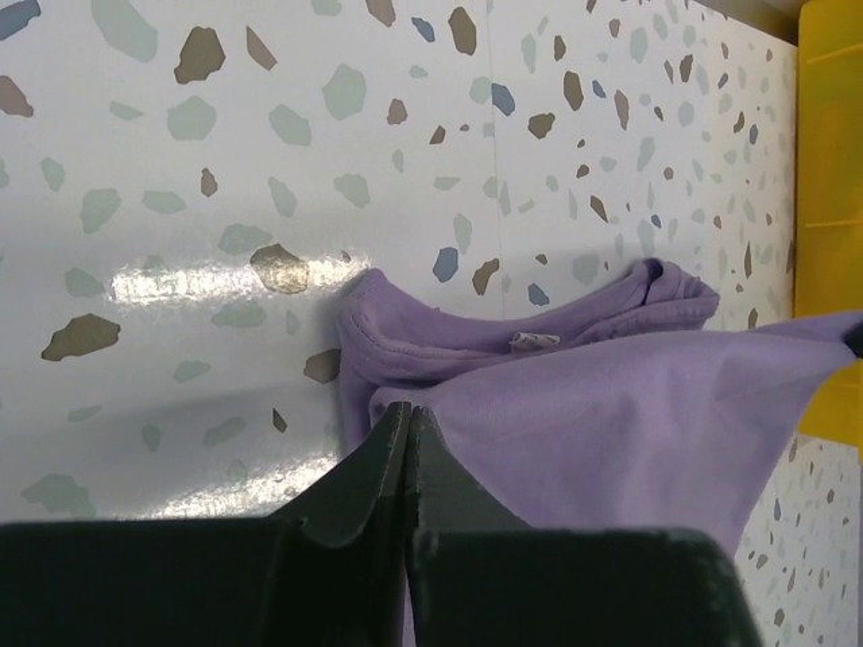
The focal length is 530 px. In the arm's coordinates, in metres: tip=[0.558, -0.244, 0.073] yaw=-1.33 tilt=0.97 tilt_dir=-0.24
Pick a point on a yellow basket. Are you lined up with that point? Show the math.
Yellow basket: pixel (828, 286)
Where the gripper would land if lowered straight down: (329, 391)
Error right in the image: about 0.401 m
Error up in the image: about 0.055 m
Image right, in the arm's axes = (cos(yaw), sin(yaw)) = (cos(-1.33), sin(-1.33)) = (0.238, -0.971)
Image up, in the arm's axes = (-sin(yaw), cos(yaw)) = (0.971, 0.238)
Move = error right * image right + error up * image up = 0.401 * (0.238, -0.971) + 0.055 * (0.971, 0.238) = (0.149, -0.376) m
Goal = tip + move = (0.558, -0.244) + (0.149, -0.376) = (0.707, -0.620) m
Length of the move = sqrt(0.149^2 + (-0.376)^2) = 0.404 m
Lined up (within 0.02 m)? 0.404 >= 0.02, so no
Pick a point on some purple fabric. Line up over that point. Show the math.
Purple fabric: pixel (654, 421)
Where the gripper would land if lowered straight down: (329, 391)
Error right in the image: about 0.144 m
Error up in the image: about -0.020 m
Image right, in the arm's axes = (cos(yaw), sin(yaw)) = (cos(-1.33), sin(-1.33)) = (0.238, -0.971)
Image up, in the arm's axes = (-sin(yaw), cos(yaw)) = (0.971, 0.238)
Move = error right * image right + error up * image up = 0.144 * (0.238, -0.971) + (-0.020) * (0.971, 0.238) = (0.015, -0.145) m
Goal = tip + move = (0.558, -0.244) + (0.015, -0.145) = (0.573, -0.389) m
Length of the move = sqrt(0.015^2 + (-0.145)^2) = 0.146 m
Lined up before moving (within 0.02 m)? 0.146 >= 0.02, so no
